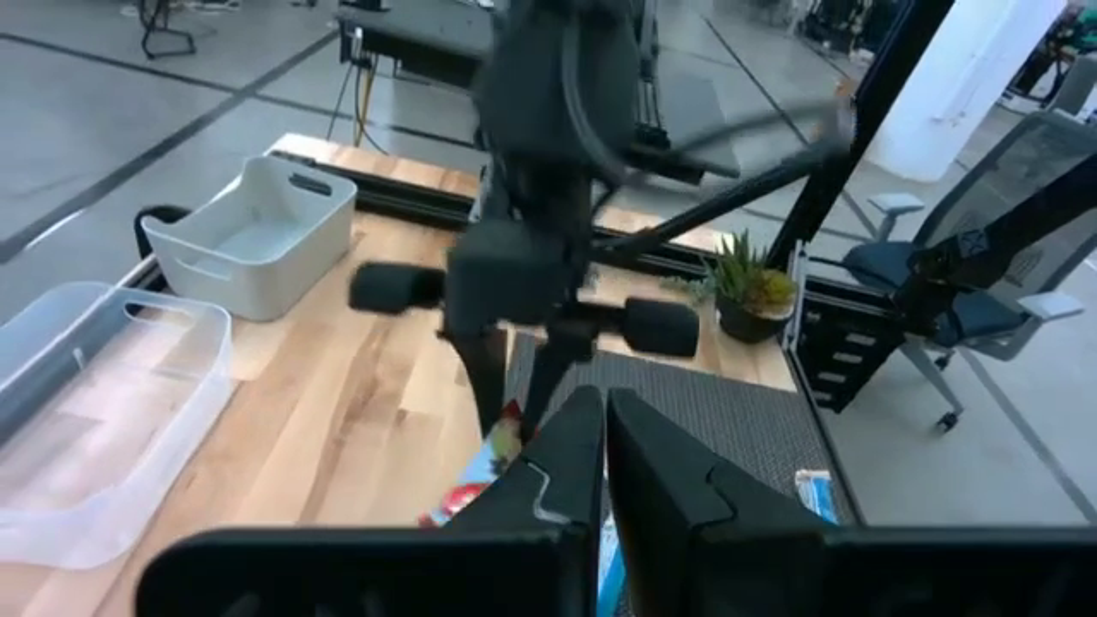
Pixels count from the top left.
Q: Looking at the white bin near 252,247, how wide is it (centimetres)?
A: Roughly 22.0 cm.
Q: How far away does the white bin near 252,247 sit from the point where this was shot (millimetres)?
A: About 653 mm.
